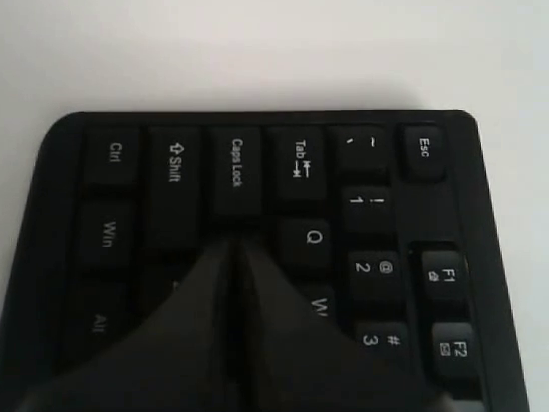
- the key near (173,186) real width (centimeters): 1.5
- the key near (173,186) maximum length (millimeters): 37
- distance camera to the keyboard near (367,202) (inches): 5.7
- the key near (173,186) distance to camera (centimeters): 14.6
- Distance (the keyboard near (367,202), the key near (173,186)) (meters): 0.057
